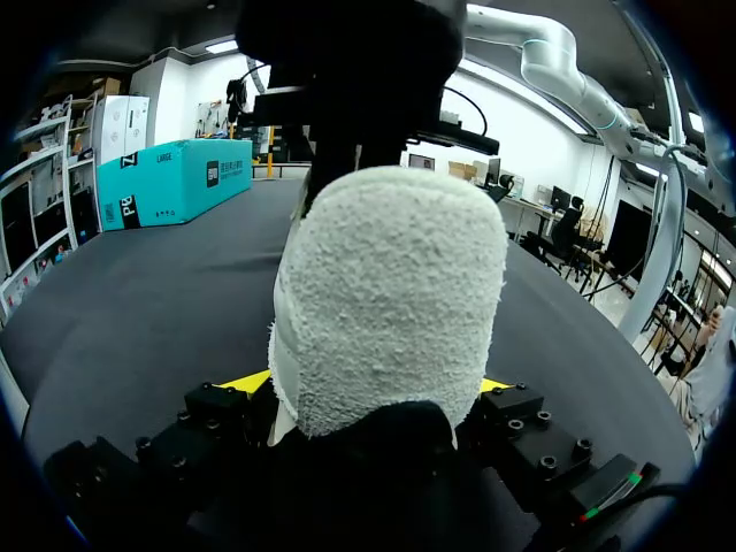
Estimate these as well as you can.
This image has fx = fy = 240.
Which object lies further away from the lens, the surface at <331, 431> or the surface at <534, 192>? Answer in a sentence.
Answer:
Given the surface at <331, 431> and the surface at <534, 192>, the farther one from the lens is the surface at <534, 192>.
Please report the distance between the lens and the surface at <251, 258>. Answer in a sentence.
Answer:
The distance from the camera to the surface at <251, 258> is 25.8 cm.
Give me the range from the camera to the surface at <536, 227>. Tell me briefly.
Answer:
The surface at <536, 227> sits 344.7 cm from the camera.
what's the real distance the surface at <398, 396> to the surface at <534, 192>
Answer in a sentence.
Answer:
The direct distance between the surface at <398, 396> and the surface at <534, 192> works out to 460.4 cm.
